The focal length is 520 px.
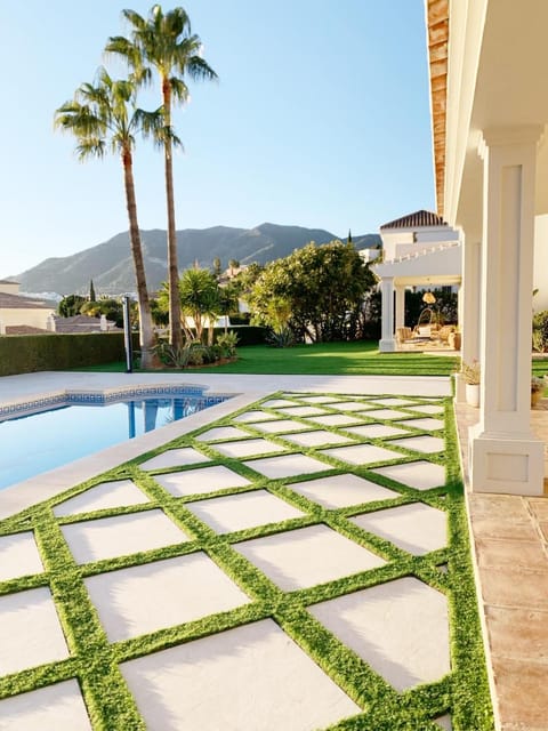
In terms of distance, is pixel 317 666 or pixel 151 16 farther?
pixel 151 16

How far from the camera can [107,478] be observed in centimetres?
507

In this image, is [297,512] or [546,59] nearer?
[546,59]

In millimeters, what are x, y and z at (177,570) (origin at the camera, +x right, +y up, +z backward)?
(-592, -1257, -3217)

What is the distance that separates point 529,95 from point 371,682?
3.38 meters

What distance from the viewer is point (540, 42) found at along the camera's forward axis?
2.61m

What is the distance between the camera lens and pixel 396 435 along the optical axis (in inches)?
256

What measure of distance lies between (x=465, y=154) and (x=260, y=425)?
14.1 ft

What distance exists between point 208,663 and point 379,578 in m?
1.14

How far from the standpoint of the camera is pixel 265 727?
195cm

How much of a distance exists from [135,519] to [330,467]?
2.05 m

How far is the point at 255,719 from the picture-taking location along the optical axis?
2.00 meters

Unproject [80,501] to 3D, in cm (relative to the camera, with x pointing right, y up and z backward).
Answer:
(-165, -116, -447)

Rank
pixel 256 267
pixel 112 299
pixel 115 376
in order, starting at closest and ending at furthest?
pixel 115 376 < pixel 256 267 < pixel 112 299

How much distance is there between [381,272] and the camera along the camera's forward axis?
62.2ft

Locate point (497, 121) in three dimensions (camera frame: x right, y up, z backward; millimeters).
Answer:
(1551, 1693, -3645)

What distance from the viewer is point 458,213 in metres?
7.09

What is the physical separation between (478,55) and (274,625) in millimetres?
3088

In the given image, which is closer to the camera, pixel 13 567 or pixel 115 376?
pixel 13 567

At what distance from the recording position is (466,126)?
3826 millimetres

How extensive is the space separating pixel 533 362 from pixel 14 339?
14.4 meters

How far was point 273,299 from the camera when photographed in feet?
84.6

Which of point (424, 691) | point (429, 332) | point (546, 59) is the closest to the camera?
point (424, 691)
